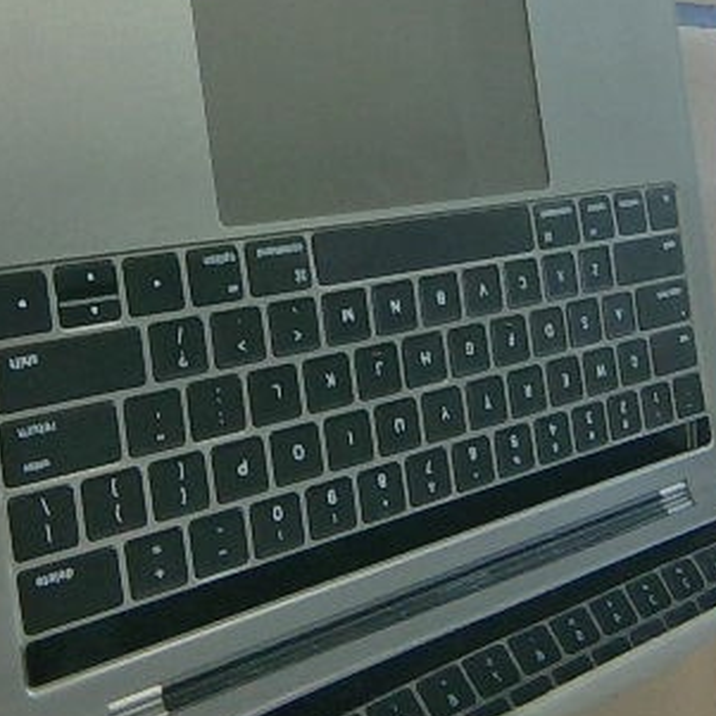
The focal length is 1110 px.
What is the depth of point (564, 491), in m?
0.395
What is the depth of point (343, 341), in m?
0.345
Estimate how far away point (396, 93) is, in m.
0.367
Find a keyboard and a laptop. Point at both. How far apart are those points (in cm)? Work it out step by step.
Keyboard: at (243, 422), depth ≈ 32.1 cm
Laptop: at (327, 393), depth ≈ 33.9 cm
Difference across the image ≈ 2.3 cm
Depth difference = 33.9 - 32.1 = 1.8 cm
Straight-line distance = sqrt(difference across the image^2 + depth difference^2) = sqrt(2.3^2 + 1.8^2) = 2.9 cm
